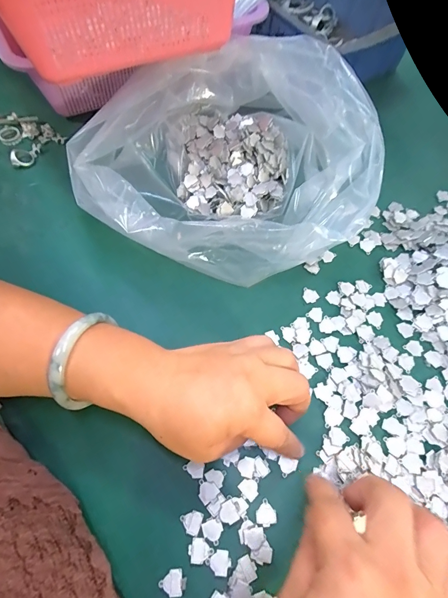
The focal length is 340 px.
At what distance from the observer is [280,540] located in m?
0.233

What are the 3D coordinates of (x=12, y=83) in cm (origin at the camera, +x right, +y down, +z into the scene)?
(-26.0, -26.6, 41.7)

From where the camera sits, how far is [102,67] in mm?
280

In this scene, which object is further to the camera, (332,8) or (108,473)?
(332,8)

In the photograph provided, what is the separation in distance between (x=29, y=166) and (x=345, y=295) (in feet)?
1.193

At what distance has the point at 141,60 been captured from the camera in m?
0.289

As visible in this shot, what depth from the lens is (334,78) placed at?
11.85 inches

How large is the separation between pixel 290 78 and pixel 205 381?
1.032 ft

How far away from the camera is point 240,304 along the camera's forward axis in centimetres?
31.9

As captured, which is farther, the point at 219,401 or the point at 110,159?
the point at 110,159

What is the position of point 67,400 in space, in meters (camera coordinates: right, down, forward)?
(-0.104, 0.068, 0.224)

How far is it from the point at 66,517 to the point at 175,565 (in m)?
0.081

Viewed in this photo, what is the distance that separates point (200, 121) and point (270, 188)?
11.5 cm

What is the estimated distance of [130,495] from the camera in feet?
0.790

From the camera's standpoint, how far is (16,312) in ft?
0.754

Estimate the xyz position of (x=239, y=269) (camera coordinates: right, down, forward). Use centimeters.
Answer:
(1.4, -2.6, 30.4)

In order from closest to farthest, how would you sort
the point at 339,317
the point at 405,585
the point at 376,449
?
the point at 405,585
the point at 376,449
the point at 339,317

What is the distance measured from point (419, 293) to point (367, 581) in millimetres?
238

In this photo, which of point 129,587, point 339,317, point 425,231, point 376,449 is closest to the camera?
point 129,587

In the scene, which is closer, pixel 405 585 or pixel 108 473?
pixel 405 585

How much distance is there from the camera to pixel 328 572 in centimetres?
16.4

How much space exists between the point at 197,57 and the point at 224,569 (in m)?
0.428

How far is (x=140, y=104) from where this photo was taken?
1.084ft
